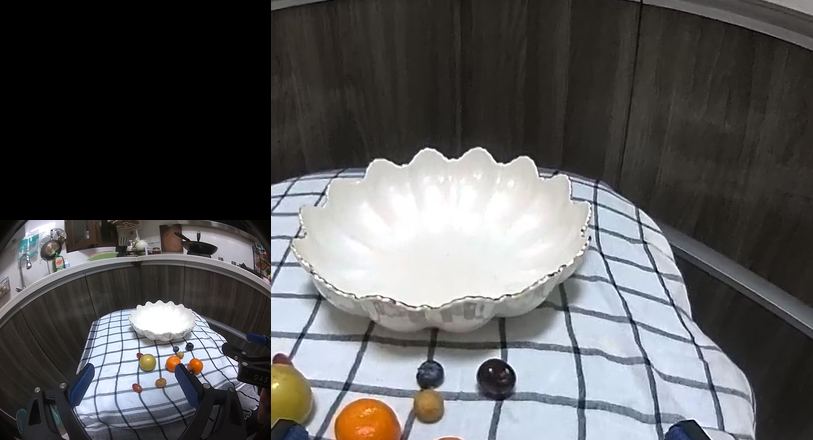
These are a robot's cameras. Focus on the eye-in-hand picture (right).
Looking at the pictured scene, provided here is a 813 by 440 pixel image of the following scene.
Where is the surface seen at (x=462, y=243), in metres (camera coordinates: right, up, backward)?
(-0.085, -0.024, -0.469)

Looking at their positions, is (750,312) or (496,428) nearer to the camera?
(496,428)

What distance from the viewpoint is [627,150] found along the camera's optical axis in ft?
2.121

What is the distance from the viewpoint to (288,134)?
0.622 metres

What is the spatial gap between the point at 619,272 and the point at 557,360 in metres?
0.138

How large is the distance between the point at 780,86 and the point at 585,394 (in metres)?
0.412

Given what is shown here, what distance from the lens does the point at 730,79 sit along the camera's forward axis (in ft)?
1.633

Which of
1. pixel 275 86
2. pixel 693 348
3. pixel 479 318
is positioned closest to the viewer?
pixel 479 318

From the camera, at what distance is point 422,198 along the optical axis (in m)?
0.508

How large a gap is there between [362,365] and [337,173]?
0.386 meters

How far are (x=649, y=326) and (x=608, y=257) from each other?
0.110 metres

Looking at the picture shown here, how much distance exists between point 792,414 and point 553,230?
1.562 feet

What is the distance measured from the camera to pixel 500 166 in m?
0.521

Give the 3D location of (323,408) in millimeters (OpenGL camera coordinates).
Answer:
(-161, -137, -277)

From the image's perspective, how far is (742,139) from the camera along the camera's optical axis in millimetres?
514

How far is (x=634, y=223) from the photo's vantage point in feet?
1.763

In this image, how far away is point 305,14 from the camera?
56.2 cm

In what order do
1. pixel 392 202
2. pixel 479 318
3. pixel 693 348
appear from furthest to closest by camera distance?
pixel 392 202
pixel 693 348
pixel 479 318

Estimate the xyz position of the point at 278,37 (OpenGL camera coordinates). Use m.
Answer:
(-0.381, 0.298, -0.545)

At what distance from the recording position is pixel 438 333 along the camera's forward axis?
0.360 m

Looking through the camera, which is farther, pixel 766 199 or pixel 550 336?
pixel 766 199

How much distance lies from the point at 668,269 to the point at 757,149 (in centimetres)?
20.4
